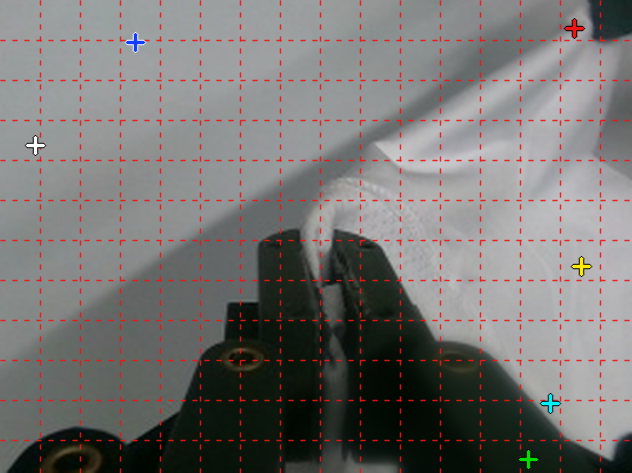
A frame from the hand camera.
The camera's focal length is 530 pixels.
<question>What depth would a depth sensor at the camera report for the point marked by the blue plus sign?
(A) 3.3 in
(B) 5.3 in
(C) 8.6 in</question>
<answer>(C)</answer>
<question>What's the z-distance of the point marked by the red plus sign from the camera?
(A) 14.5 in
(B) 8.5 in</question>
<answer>(B)</answer>
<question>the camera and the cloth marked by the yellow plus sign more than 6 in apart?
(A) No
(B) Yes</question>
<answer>(B)</answer>
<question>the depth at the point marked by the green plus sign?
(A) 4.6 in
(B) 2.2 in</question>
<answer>(B)</answer>
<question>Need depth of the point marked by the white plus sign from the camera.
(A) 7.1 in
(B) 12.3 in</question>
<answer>(A)</answer>
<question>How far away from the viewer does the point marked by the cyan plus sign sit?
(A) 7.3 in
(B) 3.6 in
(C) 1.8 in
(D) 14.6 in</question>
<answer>(A)</answer>
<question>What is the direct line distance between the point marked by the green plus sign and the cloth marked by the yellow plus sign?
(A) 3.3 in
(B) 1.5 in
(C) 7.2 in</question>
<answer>(C)</answer>
